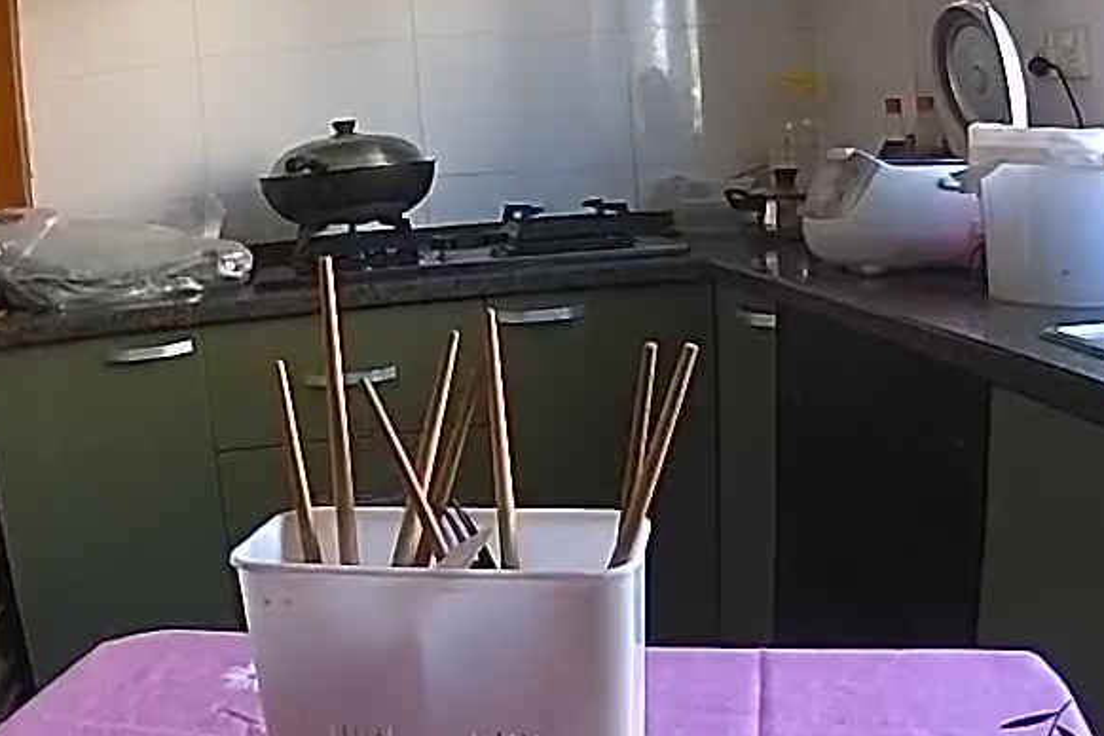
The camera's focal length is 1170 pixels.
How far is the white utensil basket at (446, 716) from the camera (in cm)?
42.6
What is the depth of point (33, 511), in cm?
192.4
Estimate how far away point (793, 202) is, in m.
2.112
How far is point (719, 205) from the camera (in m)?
2.337
